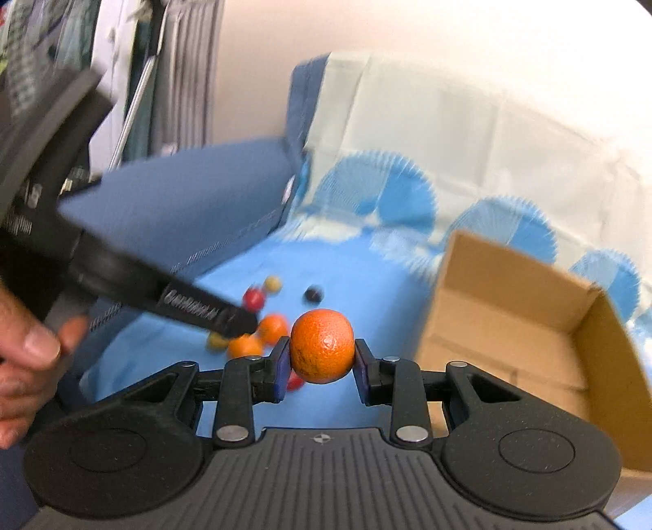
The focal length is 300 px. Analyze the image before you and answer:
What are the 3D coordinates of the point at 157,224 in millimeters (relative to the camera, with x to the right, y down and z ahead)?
(-212, -63, 347)

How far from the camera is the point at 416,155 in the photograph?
58.3 centimetres

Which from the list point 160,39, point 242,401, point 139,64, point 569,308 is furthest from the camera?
point 139,64

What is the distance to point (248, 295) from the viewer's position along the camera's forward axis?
0.402 m

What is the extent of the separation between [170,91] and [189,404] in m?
0.859

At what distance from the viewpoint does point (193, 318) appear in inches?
4.87

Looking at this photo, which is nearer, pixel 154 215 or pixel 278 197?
pixel 154 215

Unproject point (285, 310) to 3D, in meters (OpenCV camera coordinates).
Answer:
(-0.052, 0.050, 0.419)

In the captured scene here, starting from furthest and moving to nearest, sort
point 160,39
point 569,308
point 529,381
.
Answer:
point 160,39 → point 569,308 → point 529,381

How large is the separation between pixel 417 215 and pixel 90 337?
0.614 metres

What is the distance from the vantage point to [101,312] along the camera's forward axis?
0.944 ft

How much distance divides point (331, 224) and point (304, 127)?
0.793 feet

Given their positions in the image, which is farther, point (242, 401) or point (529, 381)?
point (529, 381)

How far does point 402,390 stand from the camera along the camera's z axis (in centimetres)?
7.7

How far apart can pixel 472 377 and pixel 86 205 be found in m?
0.385

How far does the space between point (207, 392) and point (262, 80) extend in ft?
3.277

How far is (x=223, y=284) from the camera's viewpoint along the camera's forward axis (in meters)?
0.439

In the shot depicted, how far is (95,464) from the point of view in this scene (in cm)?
3.7

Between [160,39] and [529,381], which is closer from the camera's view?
[529,381]

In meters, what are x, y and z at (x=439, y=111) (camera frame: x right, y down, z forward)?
(0.246, -0.341, 0.540)

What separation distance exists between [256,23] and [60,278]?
1.044 m

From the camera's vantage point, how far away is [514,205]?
532mm

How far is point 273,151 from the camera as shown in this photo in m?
0.618
